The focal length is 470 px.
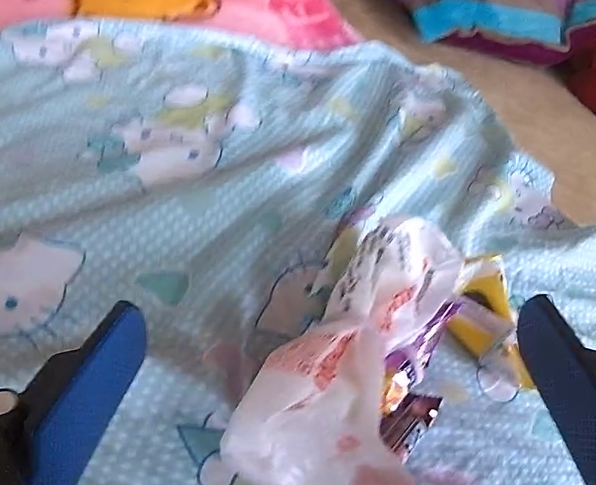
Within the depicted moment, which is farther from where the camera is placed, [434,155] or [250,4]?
[250,4]

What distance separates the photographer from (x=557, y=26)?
0.692 meters

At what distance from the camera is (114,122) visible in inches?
12.33

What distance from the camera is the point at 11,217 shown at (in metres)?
0.229

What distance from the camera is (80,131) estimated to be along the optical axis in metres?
0.296

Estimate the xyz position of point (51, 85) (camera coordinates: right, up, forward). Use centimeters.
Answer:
(-19.5, 11.5, 31.1)

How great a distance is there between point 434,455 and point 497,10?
663 mm

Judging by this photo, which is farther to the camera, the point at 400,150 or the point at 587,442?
the point at 400,150

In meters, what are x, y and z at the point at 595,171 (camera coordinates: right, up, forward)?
(0.406, 0.087, 0.537)

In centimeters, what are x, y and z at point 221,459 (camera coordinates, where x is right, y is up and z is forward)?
(-3.5, -9.9, 19.3)

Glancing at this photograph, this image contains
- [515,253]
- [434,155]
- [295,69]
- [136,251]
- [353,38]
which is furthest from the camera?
[353,38]

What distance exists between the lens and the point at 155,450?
7.36 inches

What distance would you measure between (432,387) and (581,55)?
0.788 meters

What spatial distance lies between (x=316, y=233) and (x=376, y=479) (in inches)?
6.82

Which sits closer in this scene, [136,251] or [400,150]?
[136,251]

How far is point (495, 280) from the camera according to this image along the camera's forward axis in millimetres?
282

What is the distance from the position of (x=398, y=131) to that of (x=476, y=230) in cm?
10.7

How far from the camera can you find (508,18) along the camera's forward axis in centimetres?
62.9

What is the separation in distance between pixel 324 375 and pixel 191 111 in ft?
0.810

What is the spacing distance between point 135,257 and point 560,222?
1.191 feet

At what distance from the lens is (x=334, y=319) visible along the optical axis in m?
0.203

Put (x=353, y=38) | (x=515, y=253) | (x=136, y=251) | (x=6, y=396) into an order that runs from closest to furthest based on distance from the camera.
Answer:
(x=6, y=396) < (x=136, y=251) < (x=515, y=253) < (x=353, y=38)

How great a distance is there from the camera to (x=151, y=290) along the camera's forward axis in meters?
0.239
